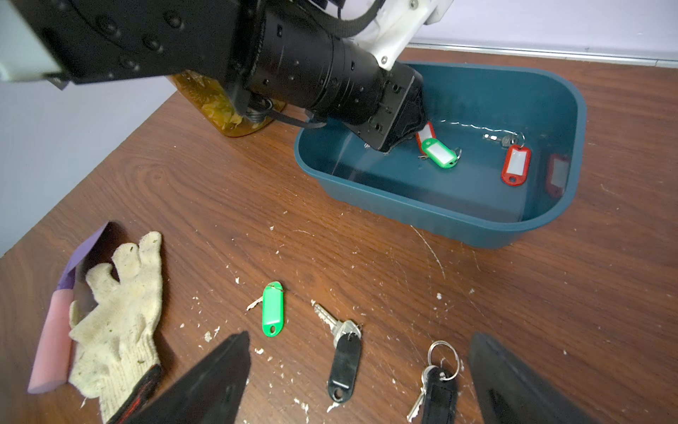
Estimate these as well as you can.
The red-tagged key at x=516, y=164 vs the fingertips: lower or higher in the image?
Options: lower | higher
higher
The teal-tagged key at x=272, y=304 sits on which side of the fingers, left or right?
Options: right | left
left
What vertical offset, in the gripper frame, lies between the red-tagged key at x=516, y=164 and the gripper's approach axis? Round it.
Up by 2 cm.
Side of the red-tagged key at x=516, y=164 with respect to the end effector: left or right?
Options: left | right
right
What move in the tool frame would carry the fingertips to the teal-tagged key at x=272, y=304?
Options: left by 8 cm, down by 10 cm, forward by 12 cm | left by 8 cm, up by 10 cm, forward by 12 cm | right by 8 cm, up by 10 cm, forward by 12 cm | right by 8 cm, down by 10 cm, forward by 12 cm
left by 8 cm, down by 10 cm, forward by 12 cm
